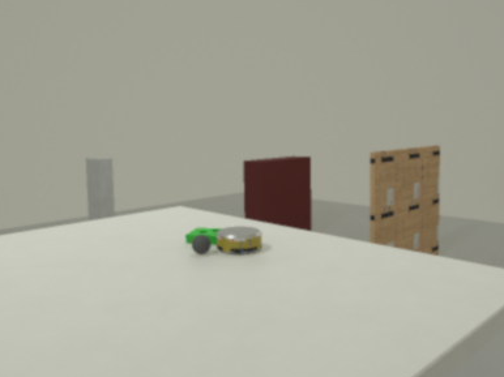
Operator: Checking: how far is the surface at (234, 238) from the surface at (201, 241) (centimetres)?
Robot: ~6 centimetres
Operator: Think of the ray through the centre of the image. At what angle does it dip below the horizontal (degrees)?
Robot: ~8°
